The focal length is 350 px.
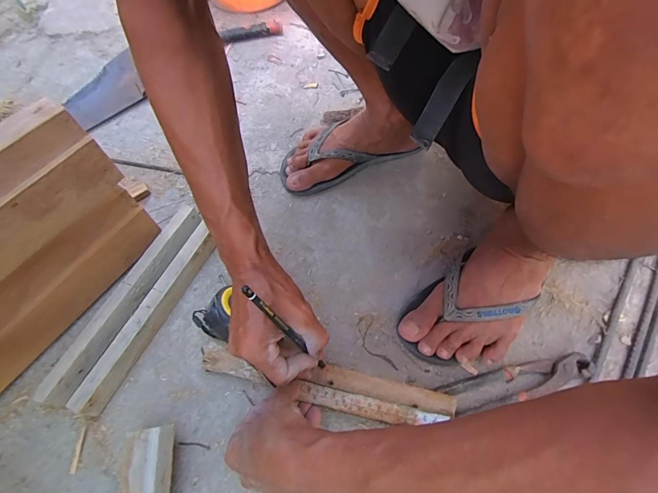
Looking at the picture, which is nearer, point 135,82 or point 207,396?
point 207,396

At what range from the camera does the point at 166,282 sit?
0.464m

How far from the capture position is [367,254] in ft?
1.685

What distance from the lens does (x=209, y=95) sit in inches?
12.65

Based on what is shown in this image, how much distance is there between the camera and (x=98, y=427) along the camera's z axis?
0.410 meters

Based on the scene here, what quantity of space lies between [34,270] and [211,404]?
0.852 ft

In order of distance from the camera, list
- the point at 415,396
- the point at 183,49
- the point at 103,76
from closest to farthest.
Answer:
the point at 183,49
the point at 415,396
the point at 103,76

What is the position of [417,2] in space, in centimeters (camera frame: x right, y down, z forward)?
(5.4, -14.9, 21.4)

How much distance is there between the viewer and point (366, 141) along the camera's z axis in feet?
1.727

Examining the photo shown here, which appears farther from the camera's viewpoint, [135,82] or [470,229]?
[135,82]

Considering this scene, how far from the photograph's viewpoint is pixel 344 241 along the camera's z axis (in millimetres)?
529

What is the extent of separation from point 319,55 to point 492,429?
0.748 metres

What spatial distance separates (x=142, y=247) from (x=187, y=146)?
9.97 inches

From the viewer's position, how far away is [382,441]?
0.238 meters

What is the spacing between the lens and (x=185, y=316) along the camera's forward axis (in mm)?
479

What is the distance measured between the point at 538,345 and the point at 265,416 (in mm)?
342

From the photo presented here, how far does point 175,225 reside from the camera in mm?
507

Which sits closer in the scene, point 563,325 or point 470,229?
point 563,325

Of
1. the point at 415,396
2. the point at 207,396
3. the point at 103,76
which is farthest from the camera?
the point at 103,76

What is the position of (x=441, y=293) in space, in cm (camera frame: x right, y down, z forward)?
(14.1, 5.9, 43.8)

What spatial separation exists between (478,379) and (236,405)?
290 mm

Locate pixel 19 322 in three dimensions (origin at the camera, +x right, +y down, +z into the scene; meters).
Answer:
(-0.359, 0.089, 0.406)

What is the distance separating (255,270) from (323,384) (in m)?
0.158
